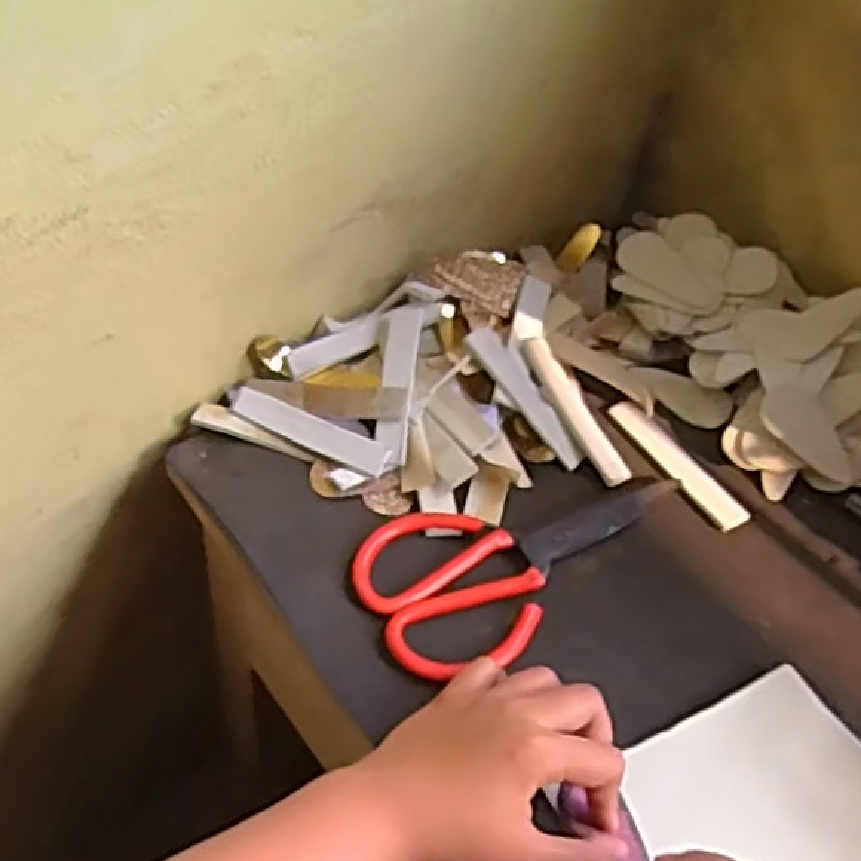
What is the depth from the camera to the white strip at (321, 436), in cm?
56.4
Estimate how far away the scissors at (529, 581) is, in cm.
50.9
